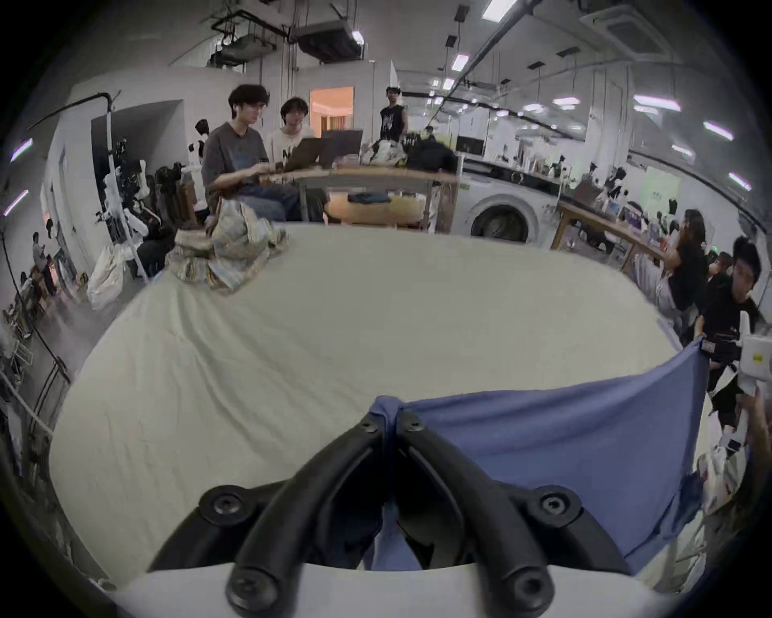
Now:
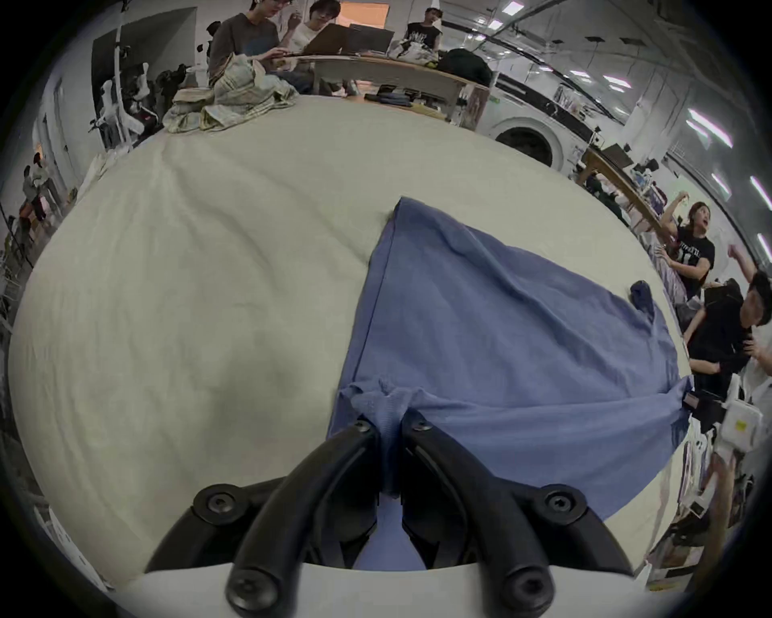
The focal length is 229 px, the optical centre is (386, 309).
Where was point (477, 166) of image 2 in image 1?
[454, 302]
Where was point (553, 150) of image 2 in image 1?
[527, 217]
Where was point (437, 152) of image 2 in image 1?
[418, 298]
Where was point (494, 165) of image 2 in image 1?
[470, 288]
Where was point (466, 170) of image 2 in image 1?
[444, 315]
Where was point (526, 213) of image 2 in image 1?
[498, 346]
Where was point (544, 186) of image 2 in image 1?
[520, 286]
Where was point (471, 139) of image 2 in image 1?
[448, 252]
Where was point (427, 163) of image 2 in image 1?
[409, 322]
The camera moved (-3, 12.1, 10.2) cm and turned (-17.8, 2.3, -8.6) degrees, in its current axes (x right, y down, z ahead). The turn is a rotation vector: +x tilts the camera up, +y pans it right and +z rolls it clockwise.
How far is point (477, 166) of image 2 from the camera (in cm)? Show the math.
Same point in image 1: (454, 302)
Lens distortion: too large to triangulate
Estimated depth ≈ 34.0 cm
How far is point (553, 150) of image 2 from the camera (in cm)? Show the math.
Same point in image 1: (527, 217)
Lens distortion: too large to triangulate
Estimated depth ≈ 76.3 cm
